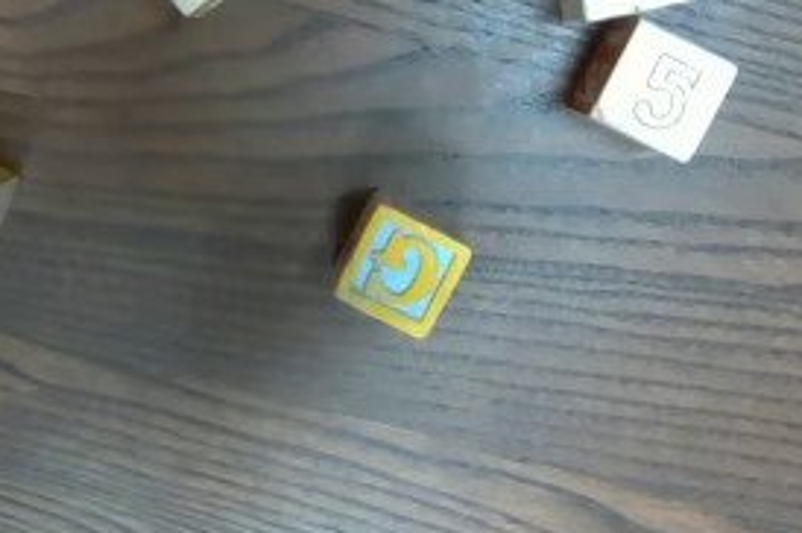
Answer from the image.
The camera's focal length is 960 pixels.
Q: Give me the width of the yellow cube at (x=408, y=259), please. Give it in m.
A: approximately 0.032 metres
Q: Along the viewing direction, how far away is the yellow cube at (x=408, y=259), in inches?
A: approximately 10.4 inches
